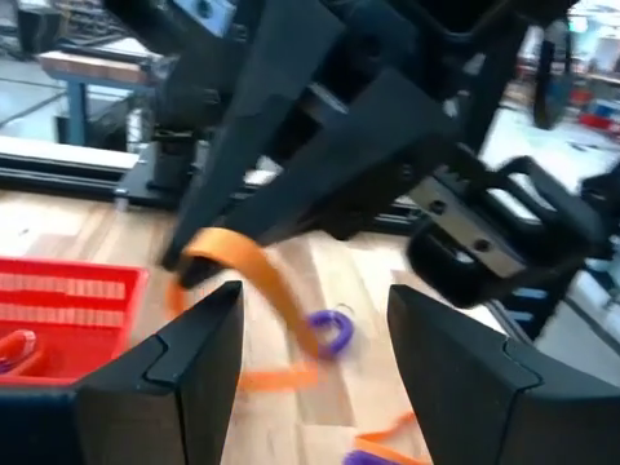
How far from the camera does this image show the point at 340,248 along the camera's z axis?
1.708 ft

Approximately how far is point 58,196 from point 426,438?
0.541m

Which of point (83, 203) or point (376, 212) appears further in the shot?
point (83, 203)

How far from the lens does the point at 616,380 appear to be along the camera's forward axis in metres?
1.824

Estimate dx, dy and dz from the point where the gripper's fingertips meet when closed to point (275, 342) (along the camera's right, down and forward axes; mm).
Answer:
(-31, 73, 240)

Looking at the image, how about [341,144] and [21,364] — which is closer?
[341,144]

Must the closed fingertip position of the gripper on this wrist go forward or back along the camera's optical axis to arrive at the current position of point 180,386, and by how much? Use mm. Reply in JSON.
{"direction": "back", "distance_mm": 52}

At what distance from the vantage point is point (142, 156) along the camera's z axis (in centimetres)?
57.8

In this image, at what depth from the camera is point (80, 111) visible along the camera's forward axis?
4.729 ft

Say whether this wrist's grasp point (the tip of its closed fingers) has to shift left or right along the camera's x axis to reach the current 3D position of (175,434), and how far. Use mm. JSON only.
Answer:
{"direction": "left", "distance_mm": 20}

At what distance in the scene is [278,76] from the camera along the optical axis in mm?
109

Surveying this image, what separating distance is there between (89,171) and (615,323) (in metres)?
2.583

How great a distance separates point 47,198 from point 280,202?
19.87 inches

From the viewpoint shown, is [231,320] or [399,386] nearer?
[231,320]

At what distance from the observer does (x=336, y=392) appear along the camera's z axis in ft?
1.039

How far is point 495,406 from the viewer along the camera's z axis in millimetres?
65

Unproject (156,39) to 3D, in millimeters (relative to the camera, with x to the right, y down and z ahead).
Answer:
(-58, -73, 154)

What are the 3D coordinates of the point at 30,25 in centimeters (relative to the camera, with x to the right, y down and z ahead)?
(-235.5, -174.8, 333.9)

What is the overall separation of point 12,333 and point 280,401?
0.640 feet

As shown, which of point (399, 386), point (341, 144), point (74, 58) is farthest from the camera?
point (74, 58)

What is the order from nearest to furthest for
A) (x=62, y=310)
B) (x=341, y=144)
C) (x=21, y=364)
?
(x=341, y=144)
(x=21, y=364)
(x=62, y=310)

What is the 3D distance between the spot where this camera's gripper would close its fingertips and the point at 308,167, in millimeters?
37

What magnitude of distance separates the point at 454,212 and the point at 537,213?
2.6 centimetres

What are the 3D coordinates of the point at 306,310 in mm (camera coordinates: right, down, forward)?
(-4, 74, 398)

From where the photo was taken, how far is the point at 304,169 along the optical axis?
4.16 inches

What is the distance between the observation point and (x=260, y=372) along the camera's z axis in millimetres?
318

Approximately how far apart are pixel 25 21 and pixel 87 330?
13.776ft
